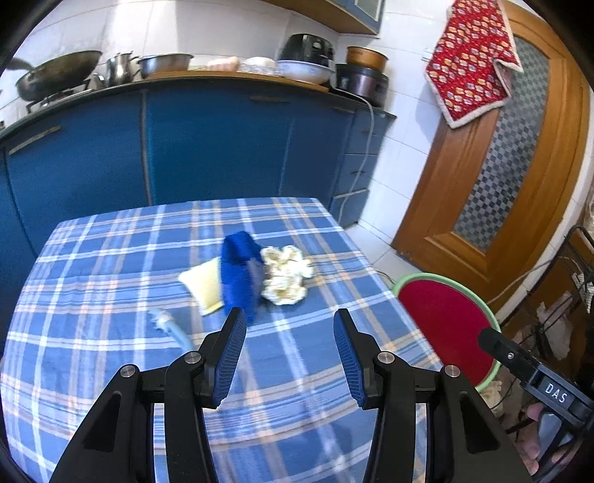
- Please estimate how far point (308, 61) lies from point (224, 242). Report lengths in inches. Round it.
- 38 in
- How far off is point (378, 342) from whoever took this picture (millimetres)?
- 229 mm
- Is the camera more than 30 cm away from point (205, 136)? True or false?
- true
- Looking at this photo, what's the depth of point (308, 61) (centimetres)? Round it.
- 73 cm
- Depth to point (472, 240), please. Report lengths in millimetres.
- 977 mm
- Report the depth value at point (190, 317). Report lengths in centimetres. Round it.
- 22 cm
